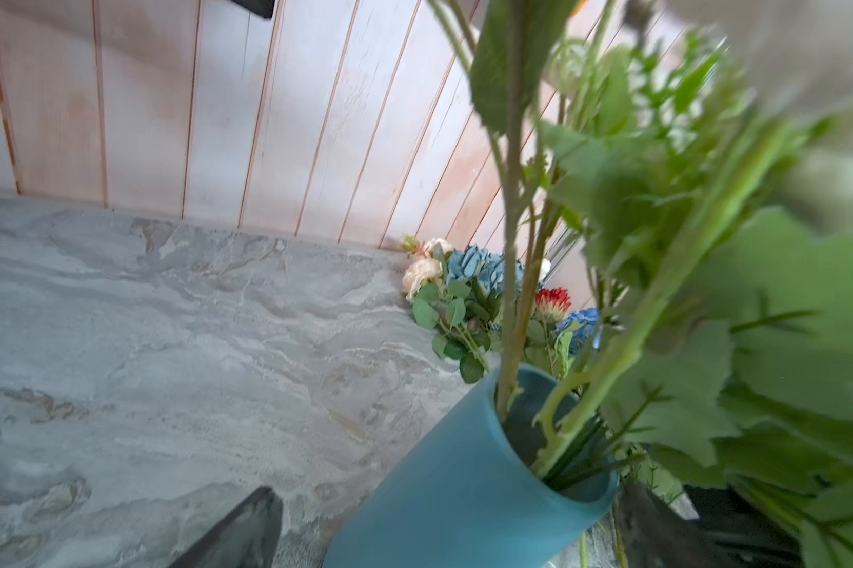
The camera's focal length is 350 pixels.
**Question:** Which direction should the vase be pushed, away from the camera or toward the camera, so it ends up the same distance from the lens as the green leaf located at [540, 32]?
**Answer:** toward the camera

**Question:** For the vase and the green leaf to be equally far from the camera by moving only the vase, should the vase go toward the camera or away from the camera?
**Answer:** toward the camera

